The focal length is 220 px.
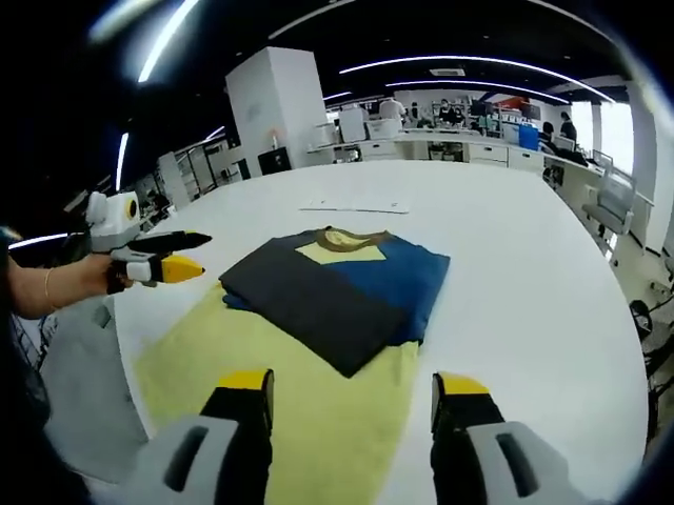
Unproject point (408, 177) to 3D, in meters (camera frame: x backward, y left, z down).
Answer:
(-0.668, -0.197, -0.300)

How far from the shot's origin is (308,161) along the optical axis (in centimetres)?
247.4

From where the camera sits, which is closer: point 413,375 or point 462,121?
point 413,375

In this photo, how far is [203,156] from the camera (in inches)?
170.67

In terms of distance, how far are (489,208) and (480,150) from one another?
1.766 m

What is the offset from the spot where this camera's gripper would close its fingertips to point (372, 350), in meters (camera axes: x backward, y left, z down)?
(-0.075, -0.012, 0.024)

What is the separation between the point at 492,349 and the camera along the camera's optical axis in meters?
0.174

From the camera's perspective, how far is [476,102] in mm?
3266

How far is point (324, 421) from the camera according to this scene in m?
0.154

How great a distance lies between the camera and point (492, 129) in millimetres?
3361

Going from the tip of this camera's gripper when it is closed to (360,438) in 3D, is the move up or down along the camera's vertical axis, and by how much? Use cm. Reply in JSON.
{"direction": "down", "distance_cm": 7.8}

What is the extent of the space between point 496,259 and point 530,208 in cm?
28.1

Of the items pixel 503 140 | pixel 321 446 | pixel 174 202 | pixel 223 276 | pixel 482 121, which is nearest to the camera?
pixel 321 446

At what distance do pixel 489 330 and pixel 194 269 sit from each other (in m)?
0.309

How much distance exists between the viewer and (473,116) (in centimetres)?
354.5

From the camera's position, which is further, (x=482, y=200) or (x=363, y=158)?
(x=363, y=158)

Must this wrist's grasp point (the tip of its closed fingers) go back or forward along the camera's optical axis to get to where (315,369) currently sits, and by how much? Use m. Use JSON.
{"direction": "forward", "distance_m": 0.070}

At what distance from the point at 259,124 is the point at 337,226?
2.601 metres

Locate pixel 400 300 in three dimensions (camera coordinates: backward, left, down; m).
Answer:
(-0.245, -0.060, 0.036)

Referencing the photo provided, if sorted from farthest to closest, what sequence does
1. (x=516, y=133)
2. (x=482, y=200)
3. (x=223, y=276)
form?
(x=516, y=133), (x=482, y=200), (x=223, y=276)

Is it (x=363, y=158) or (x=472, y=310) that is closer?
(x=472, y=310)

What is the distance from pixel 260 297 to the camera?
293mm

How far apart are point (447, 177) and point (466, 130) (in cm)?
418.4

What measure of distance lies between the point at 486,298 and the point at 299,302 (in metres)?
0.231

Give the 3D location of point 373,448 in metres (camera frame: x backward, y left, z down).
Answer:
(-0.128, -0.019, 0.138)

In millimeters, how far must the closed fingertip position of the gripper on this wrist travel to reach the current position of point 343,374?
76

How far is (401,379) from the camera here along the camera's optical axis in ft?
0.570
